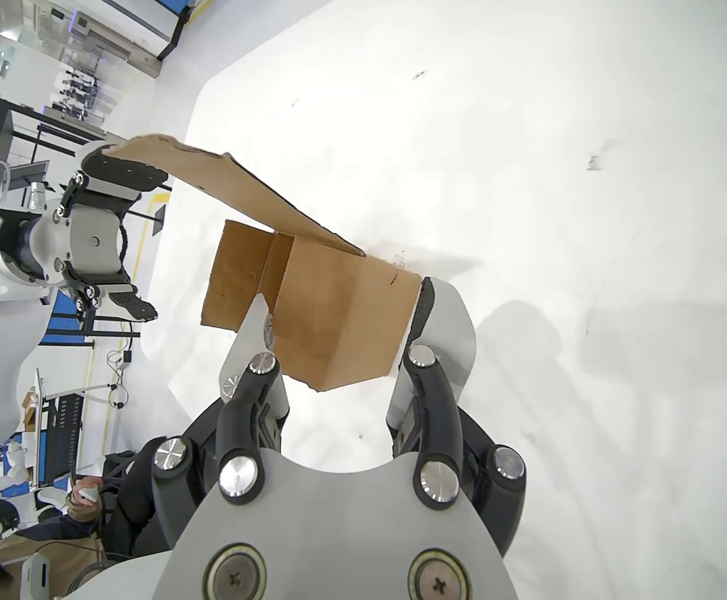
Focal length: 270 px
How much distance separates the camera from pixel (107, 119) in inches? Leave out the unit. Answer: 134.3
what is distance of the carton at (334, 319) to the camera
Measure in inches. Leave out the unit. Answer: 5.9
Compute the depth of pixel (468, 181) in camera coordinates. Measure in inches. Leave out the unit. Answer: 7.6
